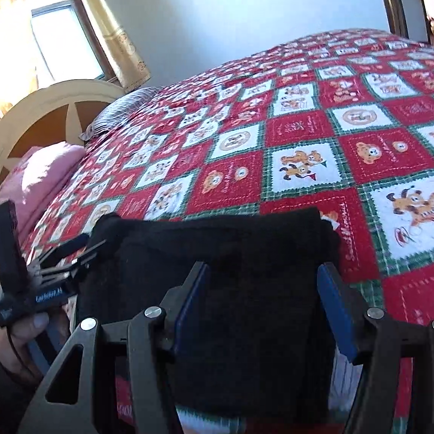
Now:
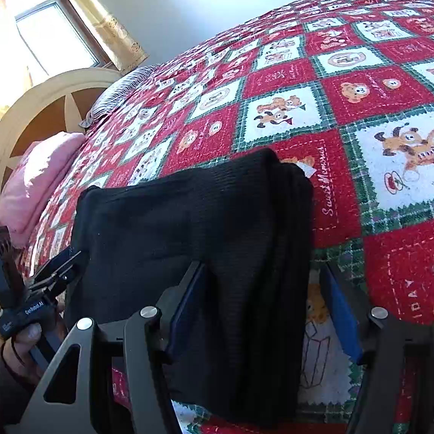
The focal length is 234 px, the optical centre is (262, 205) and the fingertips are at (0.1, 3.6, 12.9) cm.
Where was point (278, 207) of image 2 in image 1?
[319, 256]
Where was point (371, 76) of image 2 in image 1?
[382, 138]
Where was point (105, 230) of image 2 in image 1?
[137, 261]
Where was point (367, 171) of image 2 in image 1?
[381, 226]
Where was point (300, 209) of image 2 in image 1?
[332, 257]
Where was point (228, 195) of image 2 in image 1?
[273, 245]
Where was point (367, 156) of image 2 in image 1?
[381, 213]
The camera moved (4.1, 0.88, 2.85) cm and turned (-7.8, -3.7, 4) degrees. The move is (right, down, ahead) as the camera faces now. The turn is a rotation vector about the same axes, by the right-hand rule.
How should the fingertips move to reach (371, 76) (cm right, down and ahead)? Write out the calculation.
Match in image 1: (382, 138)
Lens distortion: too large to triangulate
Depth ≈ 19.7 cm
Right of the camera ≈ 11.4 cm
Down from the camera ≈ -13.4 cm
From the fingertips = (right, down, depth) − fingertips = (11.4, -13.4, 19.7) − (0.1, 3.6, 12.9) = (11.3, -17.0, 6.8) cm
If I closed now, would that point be between the fingertips? no
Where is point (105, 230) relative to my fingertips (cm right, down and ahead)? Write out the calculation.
Match in image 1: (137, 261)
Lens distortion: too large to triangulate
Depth ≈ 17.5 cm
Right of the camera ≈ -14.1 cm
Down from the camera ≈ 2.3 cm
From the fingertips = (right, down, depth) − fingertips = (-14.1, 2.3, 17.5) − (0.1, 3.6, 12.9) = (-14.2, -1.3, 4.6) cm
If I closed now, would that point be between the fingertips? no
